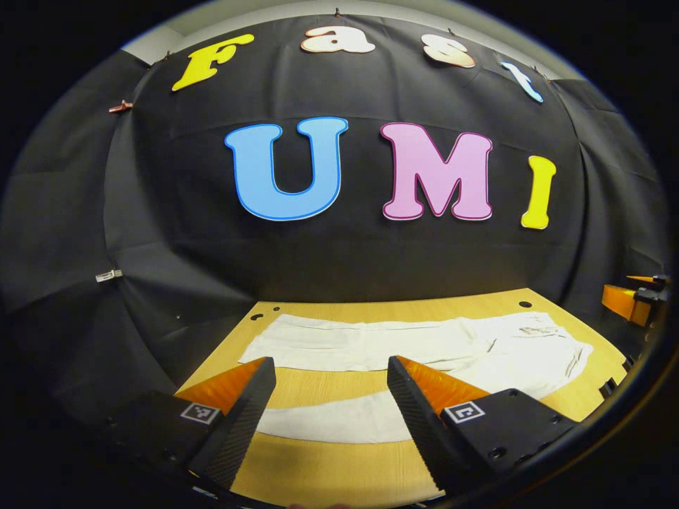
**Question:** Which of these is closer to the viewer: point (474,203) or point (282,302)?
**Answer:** point (474,203)

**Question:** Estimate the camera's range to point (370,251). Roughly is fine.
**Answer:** 61 cm

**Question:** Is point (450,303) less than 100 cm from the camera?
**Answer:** yep

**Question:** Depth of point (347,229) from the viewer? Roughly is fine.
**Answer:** 59 cm

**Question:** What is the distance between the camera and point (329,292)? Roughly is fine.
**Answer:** 67 cm

